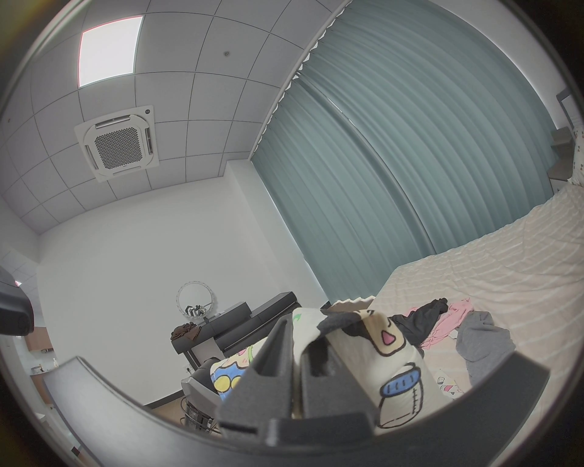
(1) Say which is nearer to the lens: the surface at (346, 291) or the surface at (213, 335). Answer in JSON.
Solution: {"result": "surface at (213, 335)"}
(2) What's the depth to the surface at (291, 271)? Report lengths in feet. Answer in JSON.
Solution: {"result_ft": 7.4}
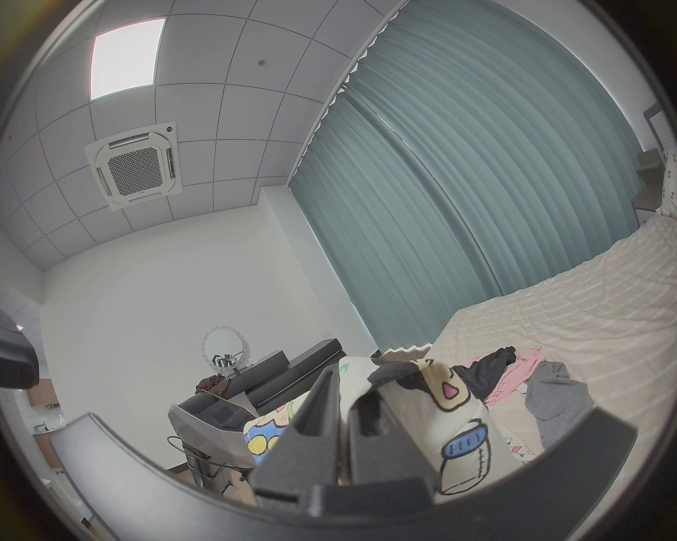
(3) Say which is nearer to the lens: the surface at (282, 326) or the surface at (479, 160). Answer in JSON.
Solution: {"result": "surface at (479, 160)"}
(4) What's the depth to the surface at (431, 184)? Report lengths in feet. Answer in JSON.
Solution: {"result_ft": 4.2}
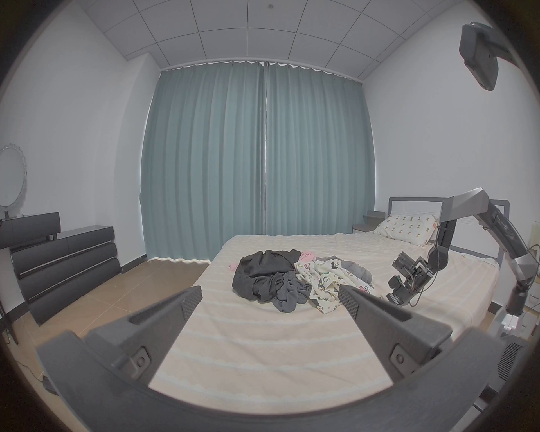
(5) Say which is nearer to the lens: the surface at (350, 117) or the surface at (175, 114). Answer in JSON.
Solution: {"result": "surface at (175, 114)"}
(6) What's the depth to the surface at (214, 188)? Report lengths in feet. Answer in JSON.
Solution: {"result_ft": 5.4}
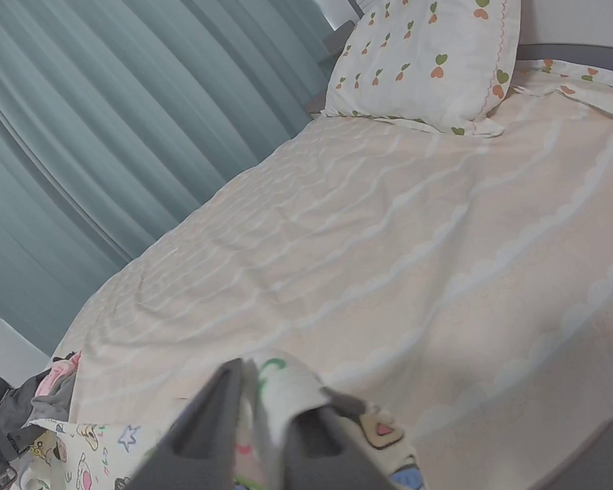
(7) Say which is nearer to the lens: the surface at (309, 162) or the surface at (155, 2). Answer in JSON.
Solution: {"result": "surface at (309, 162)"}
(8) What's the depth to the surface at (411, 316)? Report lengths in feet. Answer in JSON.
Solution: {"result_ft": 0.7}
